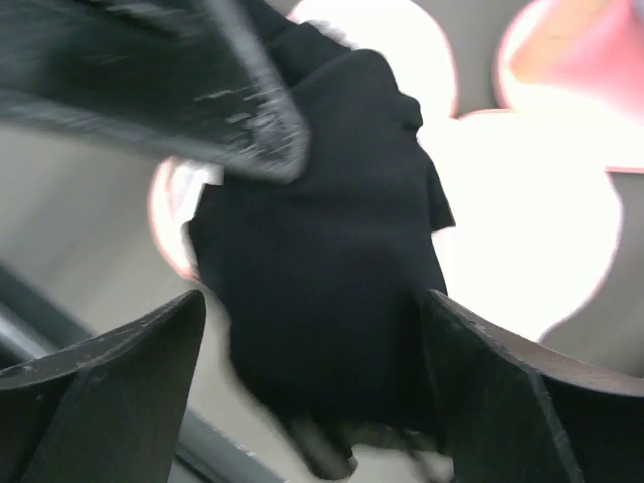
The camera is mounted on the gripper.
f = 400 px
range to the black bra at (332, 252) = 13 centimetres
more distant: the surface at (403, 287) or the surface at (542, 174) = The surface at (542, 174)
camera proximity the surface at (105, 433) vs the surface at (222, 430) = The surface at (105, 433)
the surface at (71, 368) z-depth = 8 centimetres
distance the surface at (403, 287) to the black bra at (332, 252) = 3 centimetres
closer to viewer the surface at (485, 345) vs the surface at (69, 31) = The surface at (69, 31)
